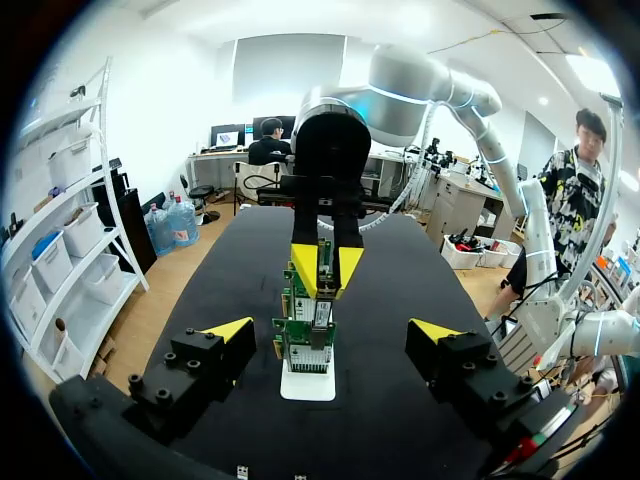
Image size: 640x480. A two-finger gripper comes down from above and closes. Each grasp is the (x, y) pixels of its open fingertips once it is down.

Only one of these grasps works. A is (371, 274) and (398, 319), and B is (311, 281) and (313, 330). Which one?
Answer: B

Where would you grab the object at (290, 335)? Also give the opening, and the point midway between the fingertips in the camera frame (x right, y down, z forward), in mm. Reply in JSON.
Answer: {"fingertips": [[291, 299], [361, 299]], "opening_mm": 63, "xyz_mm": [-2, 50, 183]}

